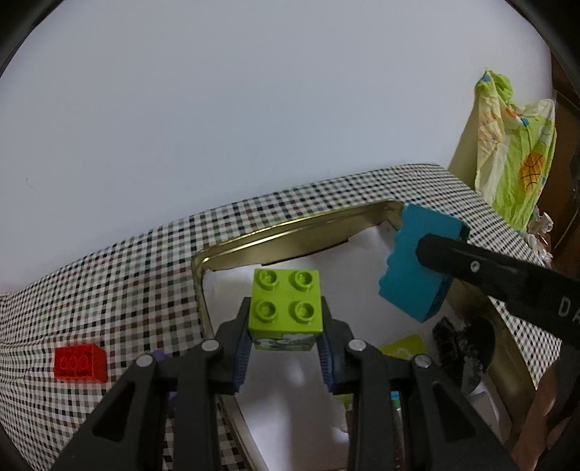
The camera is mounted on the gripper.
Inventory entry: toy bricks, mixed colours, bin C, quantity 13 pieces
Distance of the spot at (x=260, y=152) from the lens in millimetres? Use a full sentence. Answer: From the lens, the spot at (x=260, y=152) is about 345 millimetres away.
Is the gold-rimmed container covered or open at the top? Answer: It is open at the top.
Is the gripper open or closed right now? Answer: The gripper is closed on a green brick.
Given the spot at (x=147, y=361) and the lime green four-stud brick located at (x=286, y=306), return the one closer to the camera. Use a full sentence. Answer: Out of the spot at (x=147, y=361) and the lime green four-stud brick located at (x=286, y=306), closest to the camera is the spot at (x=147, y=361).
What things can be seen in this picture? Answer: Toy bricks, a gold-rimmed container, black gripper fingers, a checked cloth and a colourful patterned cloth or bag
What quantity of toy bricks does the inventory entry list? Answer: The entry lists 13 pieces.
